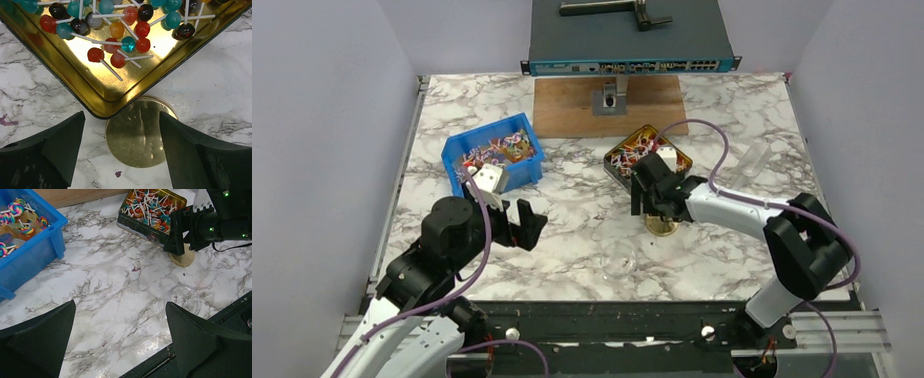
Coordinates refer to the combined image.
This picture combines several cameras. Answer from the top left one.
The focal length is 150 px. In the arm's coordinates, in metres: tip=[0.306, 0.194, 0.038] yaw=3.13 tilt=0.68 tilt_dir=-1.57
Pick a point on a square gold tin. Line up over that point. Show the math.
Square gold tin: pixel (99, 95)
Where the gripper would land: (121, 112)
Offset right in the image ≈ -0.024 m
Offset up in the image ≈ 0.018 m
Image right, in the arm's axes = (cos(yaw), sin(yaw)) = (cos(3.13), sin(3.13)) = (-1.000, 0.012)
Image up, in the arm's axes = (-sin(yaw), cos(yaw)) = (-0.012, -1.000)
Move = offset right × image right + offset up × image up = -0.024 × (-1.000, 0.012) + 0.018 × (-0.012, -1.000) = (0.024, -0.018) m
New position = tip + move = (0.306, 0.194) + (0.024, -0.018) = (0.330, 0.176) m
Length of the move = √(0.024² + (-0.018)²) = 0.030 m
Lined up to begin with (within 0.02 m)? 0.030 ≥ 0.02, so no
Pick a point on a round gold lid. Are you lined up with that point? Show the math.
Round gold lid: pixel (139, 136)
Where the gripper would land: (121, 112)
Offset right in the image ≈ 0.019 m
Offset up in the image ≈ -0.028 m
Image right, in the arm's axes = (cos(yaw), sin(yaw)) = (cos(3.13), sin(3.13)) = (-1.000, 0.012)
Image up, in the arm's axes = (-sin(yaw), cos(yaw)) = (-0.012, -1.000)
Move = offset right × image right + offset up × image up = 0.019 × (-1.000, 0.012) + (-0.028) × (-0.012, -1.000) = (-0.019, 0.028) m
New position = tip + move = (0.306, 0.194) + (-0.019, 0.028) = (0.287, 0.222) m
Length of the move = √((-0.019)² + 0.028²) = 0.034 m
Lined up (within 0.02 m)? 0.034 ≥ 0.02, so no
